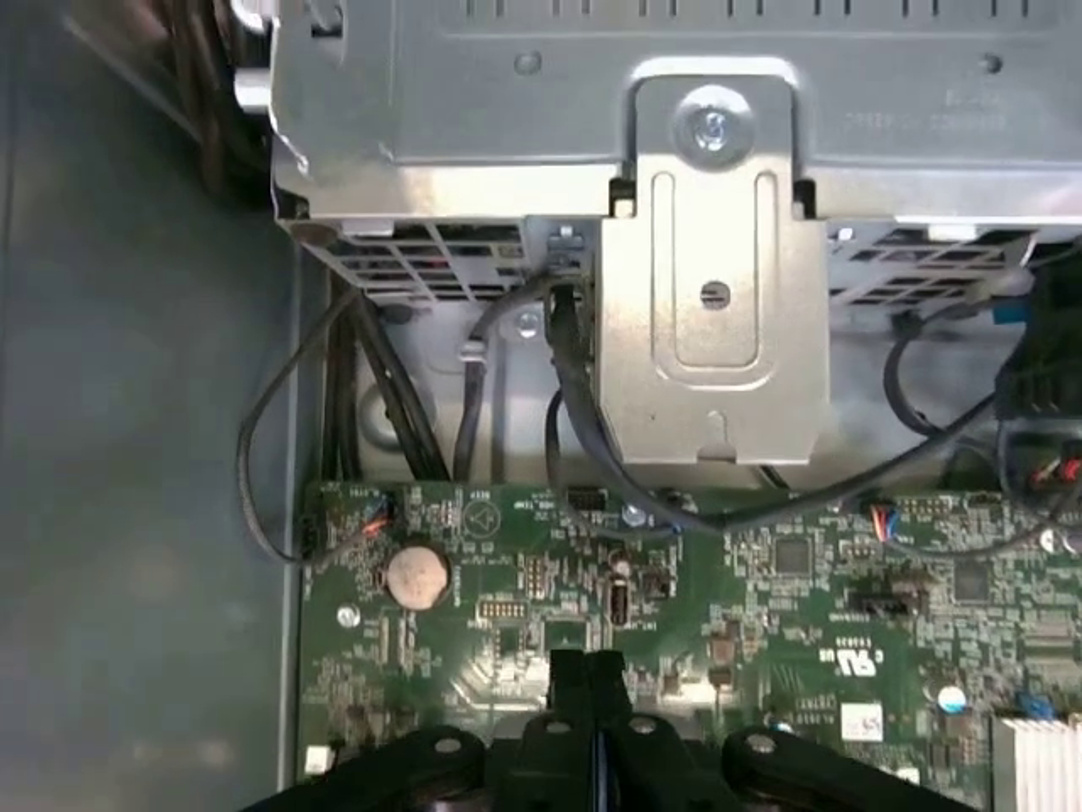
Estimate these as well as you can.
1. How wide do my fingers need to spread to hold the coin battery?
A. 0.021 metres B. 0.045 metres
A
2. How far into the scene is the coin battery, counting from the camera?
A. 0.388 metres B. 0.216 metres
B
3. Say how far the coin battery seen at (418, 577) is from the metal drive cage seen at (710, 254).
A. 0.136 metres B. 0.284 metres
A
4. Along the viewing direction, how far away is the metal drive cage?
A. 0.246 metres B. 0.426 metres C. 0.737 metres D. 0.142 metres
D
